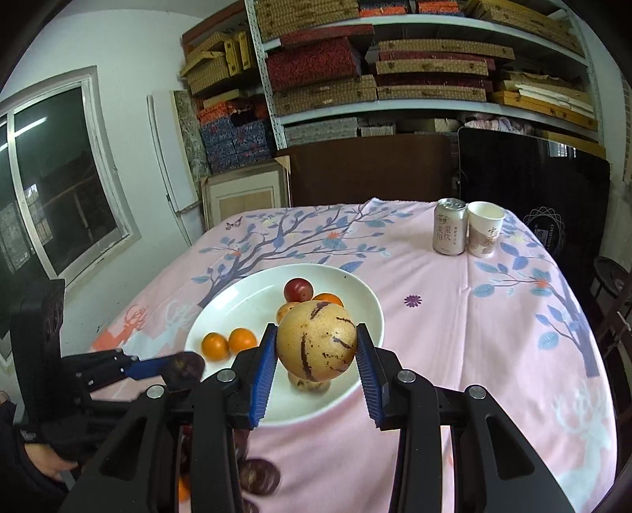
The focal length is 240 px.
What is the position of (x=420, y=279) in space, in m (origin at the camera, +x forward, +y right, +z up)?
(0.359, 0.162, -0.017)

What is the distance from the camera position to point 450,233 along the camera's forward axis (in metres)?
0.37

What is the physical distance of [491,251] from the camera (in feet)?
1.16

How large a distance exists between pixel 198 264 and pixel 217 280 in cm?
11.4

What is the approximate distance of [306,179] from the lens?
1.24 m

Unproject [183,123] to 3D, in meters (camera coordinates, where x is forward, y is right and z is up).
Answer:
(1.216, -0.887, 0.961)

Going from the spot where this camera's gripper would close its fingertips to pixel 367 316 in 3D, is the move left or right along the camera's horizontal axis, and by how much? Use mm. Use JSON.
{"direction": "right", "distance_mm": 60}

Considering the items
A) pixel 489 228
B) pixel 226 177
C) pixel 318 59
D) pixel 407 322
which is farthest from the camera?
pixel 226 177

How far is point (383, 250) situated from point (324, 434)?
0.34 metres

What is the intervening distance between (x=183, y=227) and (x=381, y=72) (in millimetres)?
1464

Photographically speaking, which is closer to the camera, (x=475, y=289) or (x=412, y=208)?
(x=475, y=289)

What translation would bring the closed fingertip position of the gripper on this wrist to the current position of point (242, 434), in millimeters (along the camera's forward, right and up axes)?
(65, -76, -129)

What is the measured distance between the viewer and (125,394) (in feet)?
0.80

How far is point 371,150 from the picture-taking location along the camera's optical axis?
105.5 centimetres

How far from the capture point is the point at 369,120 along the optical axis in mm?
1081

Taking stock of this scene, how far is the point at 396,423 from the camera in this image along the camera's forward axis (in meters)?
0.06

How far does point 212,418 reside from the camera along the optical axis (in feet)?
0.19

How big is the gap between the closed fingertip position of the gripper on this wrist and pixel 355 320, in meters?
0.18

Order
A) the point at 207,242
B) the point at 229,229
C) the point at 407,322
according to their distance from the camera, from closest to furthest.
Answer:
the point at 407,322, the point at 207,242, the point at 229,229

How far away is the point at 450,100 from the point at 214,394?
1.27 metres

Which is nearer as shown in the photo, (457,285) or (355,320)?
(355,320)

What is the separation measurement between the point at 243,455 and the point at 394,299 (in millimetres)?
278

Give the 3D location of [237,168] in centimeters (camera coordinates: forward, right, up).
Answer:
(132.5, -48.3, 60.8)

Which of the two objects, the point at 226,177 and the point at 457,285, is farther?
the point at 226,177

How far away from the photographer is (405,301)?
0.33m

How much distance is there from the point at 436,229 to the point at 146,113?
64.06 inches

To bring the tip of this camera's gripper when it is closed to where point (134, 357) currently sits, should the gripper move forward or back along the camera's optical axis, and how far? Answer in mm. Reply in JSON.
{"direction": "forward", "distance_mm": 36}
